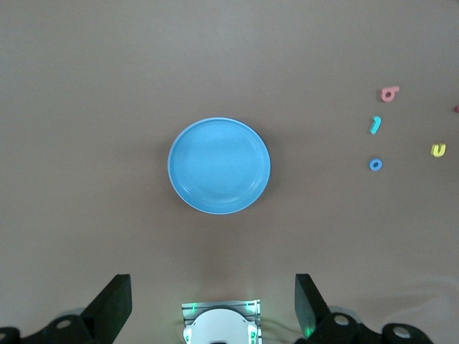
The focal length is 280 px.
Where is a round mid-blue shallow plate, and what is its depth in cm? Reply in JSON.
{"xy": [219, 165], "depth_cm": 55.9}
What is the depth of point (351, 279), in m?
0.670
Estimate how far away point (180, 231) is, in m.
0.614
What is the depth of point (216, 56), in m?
0.495
